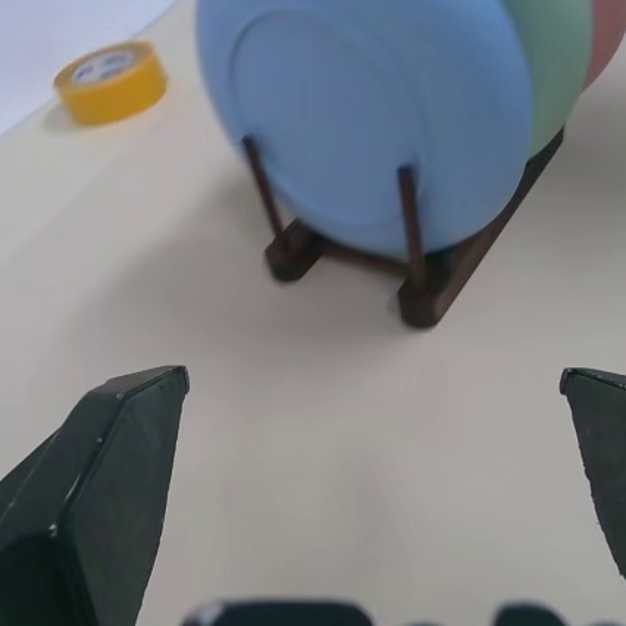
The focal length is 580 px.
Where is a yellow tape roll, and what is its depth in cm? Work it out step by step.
Position in the image: (119, 80)
Edges: (65, 103), (159, 63)
Apparent span = √((159 − 65)² + (103 − 63)²) = 102 px
True span ≈ 9.9 cm
Distance from the camera = focal length × true span ÷ apparent span = 580 × 9.9 ÷ 102 = 56.3 cm
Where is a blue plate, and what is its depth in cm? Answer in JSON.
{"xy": [354, 80], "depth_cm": 23.4}
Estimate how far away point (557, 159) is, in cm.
37.3
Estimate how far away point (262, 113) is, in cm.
28.0
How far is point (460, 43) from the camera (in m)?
0.207
